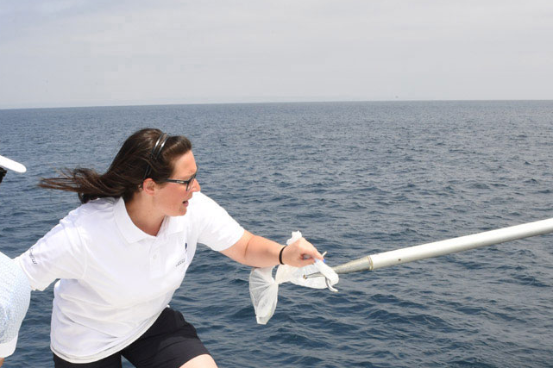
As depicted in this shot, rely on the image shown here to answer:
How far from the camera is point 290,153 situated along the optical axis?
49398 mm

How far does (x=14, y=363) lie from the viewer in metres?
10.4

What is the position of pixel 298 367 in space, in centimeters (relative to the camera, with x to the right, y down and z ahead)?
(32, 272, 972)

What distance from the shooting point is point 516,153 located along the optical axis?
1928 inches

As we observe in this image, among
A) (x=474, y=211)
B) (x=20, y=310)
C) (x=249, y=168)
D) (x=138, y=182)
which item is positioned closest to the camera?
(x=20, y=310)

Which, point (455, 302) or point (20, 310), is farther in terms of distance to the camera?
point (455, 302)

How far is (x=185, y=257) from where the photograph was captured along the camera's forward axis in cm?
368

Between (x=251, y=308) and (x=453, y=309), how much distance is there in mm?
3891

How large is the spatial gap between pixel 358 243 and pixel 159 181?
1565 cm

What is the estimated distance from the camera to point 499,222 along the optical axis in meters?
22.5

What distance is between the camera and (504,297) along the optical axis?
1349 cm

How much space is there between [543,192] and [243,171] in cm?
1591

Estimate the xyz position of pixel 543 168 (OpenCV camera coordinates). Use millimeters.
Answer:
(15389, -866, 38718)

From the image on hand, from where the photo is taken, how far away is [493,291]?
45.8 ft

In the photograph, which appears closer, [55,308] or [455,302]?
[55,308]

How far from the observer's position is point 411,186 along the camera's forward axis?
31.1 m

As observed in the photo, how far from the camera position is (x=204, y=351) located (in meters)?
3.64

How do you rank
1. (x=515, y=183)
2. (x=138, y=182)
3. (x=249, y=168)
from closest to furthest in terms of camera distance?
(x=138, y=182) → (x=515, y=183) → (x=249, y=168)

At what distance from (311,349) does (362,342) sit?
0.91 m

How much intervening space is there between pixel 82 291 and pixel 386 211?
833 inches

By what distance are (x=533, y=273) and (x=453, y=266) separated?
6.08 ft

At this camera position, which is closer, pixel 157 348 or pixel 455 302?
pixel 157 348

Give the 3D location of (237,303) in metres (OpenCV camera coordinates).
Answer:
(-0.77, 2.39, 13.20)
